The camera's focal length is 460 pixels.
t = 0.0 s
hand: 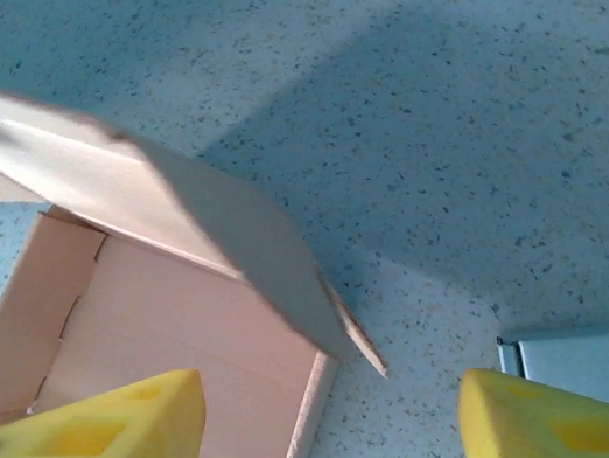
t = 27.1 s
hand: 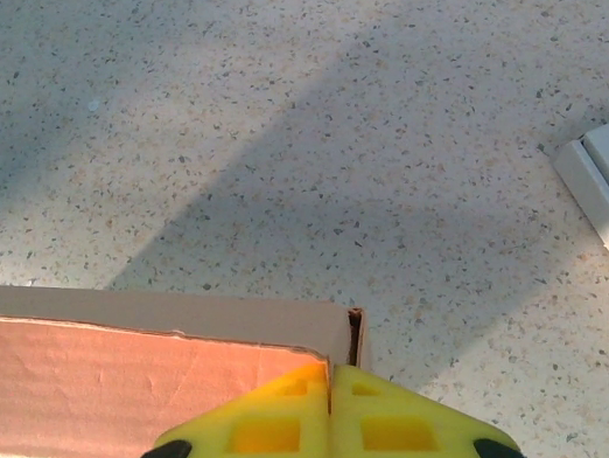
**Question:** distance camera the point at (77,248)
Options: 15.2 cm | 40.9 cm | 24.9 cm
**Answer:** 24.9 cm

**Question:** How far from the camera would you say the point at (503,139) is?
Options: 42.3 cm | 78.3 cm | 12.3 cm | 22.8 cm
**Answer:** 22.8 cm

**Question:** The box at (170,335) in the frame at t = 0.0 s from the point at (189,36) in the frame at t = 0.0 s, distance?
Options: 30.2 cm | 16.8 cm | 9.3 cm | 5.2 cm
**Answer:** 16.8 cm

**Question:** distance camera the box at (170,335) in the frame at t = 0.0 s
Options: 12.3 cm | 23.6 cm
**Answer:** 23.6 cm

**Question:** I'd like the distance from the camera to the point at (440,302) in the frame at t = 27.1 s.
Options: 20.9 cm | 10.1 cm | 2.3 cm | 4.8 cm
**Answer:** 20.9 cm

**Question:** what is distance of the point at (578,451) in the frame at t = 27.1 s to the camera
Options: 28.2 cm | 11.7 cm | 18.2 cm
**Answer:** 18.2 cm

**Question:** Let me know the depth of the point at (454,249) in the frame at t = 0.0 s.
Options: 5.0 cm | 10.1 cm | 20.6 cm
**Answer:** 20.6 cm

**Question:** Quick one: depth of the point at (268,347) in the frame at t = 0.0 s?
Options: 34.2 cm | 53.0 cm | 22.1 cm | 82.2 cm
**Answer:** 22.1 cm

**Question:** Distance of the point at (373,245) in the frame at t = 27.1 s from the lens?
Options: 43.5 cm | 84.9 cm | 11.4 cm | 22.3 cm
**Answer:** 22.3 cm

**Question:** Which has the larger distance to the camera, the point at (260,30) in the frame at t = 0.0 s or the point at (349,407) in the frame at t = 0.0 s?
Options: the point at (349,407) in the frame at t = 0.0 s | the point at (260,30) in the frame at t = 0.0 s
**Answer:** the point at (260,30) in the frame at t = 0.0 s

